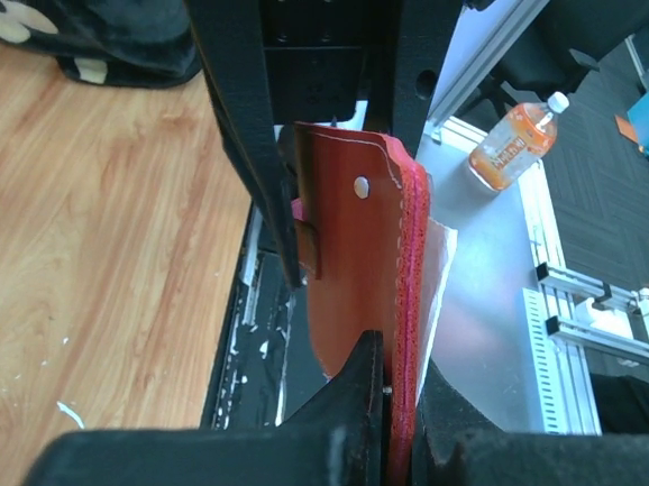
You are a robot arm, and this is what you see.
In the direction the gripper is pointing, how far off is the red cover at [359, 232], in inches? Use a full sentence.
The forward distance from the fingertips along the tool axis to the red cover at [359, 232] is 0.7 in.
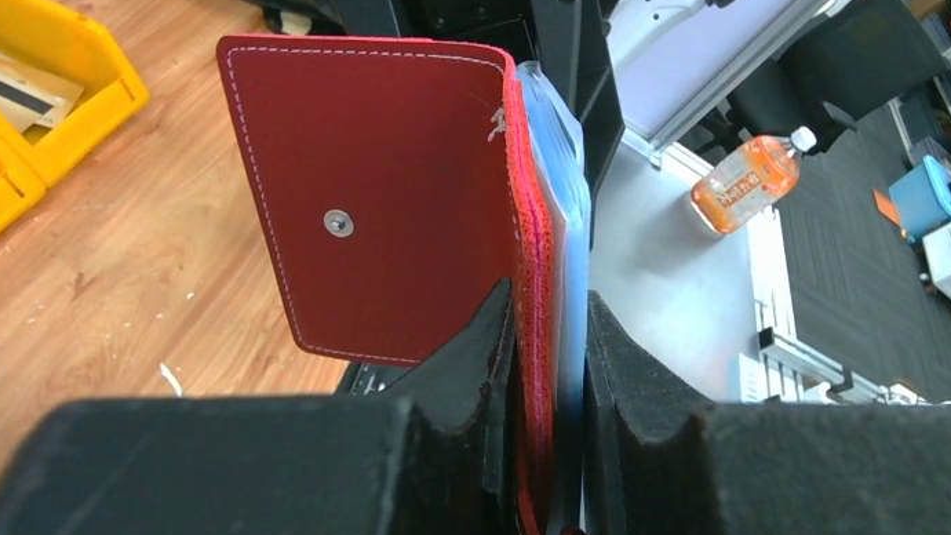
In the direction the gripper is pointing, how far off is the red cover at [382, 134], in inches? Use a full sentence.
The forward distance from the fingertips along the tool axis to the red cover at [382, 134] is 1.0 in.
